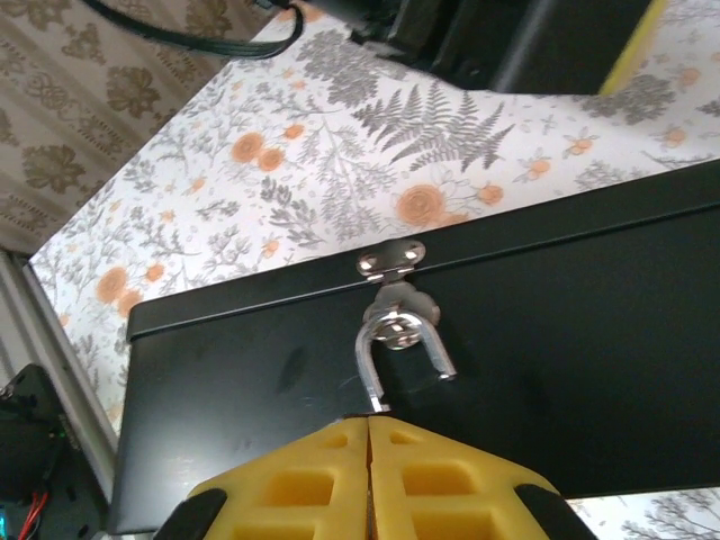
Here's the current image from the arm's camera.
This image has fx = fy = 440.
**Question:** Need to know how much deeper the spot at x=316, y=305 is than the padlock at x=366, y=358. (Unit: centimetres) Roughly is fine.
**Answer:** 2

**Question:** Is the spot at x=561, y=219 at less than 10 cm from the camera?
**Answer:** no

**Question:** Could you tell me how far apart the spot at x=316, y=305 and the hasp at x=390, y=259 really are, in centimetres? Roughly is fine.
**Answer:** 3

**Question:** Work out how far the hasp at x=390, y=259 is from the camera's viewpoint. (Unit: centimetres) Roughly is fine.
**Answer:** 15

